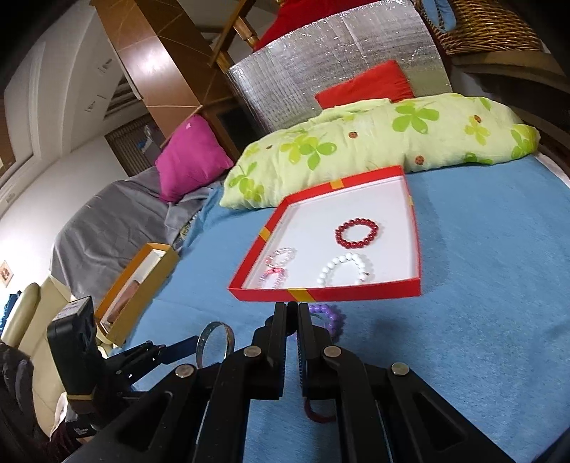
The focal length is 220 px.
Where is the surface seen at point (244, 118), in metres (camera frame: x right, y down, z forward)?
(-0.243, -0.734, 1.031)

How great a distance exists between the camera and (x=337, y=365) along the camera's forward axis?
69mm

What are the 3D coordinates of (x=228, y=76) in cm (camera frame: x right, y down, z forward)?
(-31.7, -92.6, 85.4)

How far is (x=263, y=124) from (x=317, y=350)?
3.977ft

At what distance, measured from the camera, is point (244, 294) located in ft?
1.037

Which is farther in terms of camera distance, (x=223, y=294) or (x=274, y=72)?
(x=274, y=72)

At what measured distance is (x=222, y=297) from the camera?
0.373 m

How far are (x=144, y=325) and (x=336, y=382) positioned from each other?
577 mm

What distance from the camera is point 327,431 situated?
0.473ft

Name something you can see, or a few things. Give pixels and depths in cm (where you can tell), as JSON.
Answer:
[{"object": "orange box", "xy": [143, 285], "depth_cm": 54.4}, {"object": "purple bracelet", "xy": [332, 317]}]

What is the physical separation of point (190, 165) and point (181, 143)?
0.144 m

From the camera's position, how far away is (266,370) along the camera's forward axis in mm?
72

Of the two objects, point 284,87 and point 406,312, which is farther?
point 284,87

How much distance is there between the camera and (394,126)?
0.333m

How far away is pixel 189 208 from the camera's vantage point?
0.816 m

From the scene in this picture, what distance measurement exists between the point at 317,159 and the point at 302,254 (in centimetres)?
22.9

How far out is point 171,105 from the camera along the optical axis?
865mm

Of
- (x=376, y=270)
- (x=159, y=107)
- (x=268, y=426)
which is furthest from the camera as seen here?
(x=159, y=107)
